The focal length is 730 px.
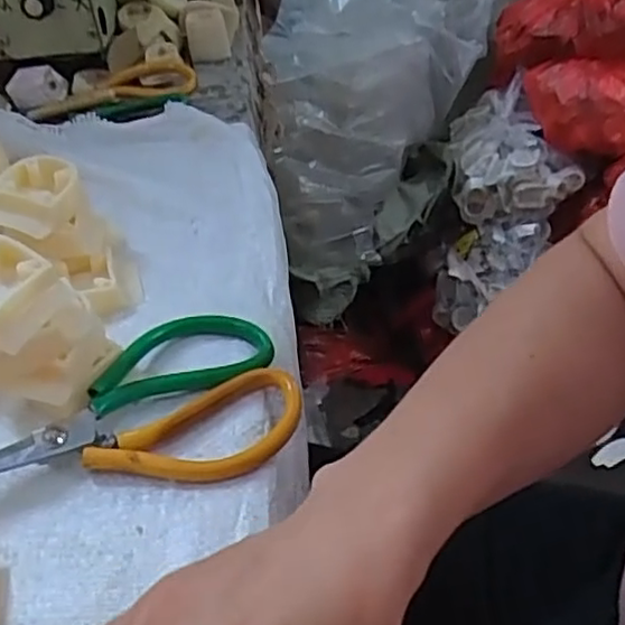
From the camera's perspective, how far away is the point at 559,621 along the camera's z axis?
0.416m

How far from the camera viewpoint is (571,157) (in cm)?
119.2

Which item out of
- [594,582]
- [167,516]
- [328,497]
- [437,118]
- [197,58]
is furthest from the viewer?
[437,118]

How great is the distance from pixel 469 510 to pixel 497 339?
6.8 cm

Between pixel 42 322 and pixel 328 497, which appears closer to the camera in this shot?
pixel 328 497

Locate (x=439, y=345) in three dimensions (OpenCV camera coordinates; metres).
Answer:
(0.227, 0.058, 1.321)

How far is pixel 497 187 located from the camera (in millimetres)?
1188

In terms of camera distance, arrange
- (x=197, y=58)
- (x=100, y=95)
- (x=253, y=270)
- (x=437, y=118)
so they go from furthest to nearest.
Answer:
(x=437, y=118), (x=197, y=58), (x=100, y=95), (x=253, y=270)

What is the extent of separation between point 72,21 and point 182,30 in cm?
10.9

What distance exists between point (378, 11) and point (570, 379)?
0.978 metres

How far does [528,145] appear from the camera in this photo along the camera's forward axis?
1192mm

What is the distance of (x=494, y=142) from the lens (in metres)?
1.227

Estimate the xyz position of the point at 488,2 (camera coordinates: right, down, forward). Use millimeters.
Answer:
(333, -585, 1356)

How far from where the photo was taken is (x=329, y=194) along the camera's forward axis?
1121mm

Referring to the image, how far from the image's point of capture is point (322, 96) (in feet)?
3.583

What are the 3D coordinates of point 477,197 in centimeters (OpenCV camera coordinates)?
(27.5, -19.2, 121.9)

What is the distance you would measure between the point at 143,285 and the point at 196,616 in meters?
0.269

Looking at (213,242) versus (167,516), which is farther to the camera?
(213,242)

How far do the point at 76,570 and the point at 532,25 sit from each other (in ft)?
3.801

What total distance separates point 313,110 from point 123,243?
2.217 feet

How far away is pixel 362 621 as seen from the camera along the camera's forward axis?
228 millimetres

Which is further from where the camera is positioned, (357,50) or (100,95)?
(357,50)

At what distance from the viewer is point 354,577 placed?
9.14 inches
